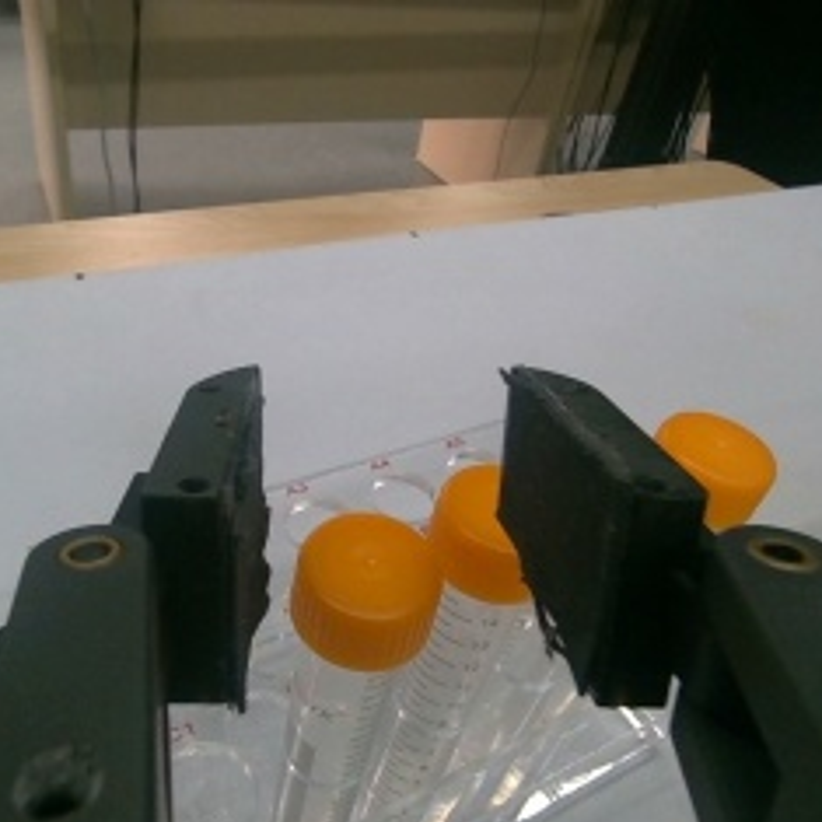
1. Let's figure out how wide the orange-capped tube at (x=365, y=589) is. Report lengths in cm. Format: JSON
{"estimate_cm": 2.1}
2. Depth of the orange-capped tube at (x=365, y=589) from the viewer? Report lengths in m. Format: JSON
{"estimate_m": 0.103}
